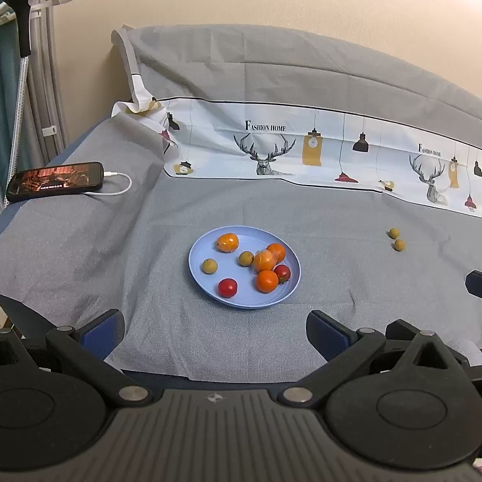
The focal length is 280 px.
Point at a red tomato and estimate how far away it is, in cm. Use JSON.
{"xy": [228, 287], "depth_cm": 44.0}
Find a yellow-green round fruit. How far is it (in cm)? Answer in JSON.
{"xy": [209, 265], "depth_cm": 47.8}
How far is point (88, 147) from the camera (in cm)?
47.1
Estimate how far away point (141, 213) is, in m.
0.586
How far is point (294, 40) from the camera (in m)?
0.635
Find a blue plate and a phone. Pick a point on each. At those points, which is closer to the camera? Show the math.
Blue plate: at (255, 240), depth ~ 54.8 cm
Phone: at (78, 177), depth ~ 39.2 cm
Depths: 39.2 < 54.8
Closer: phone
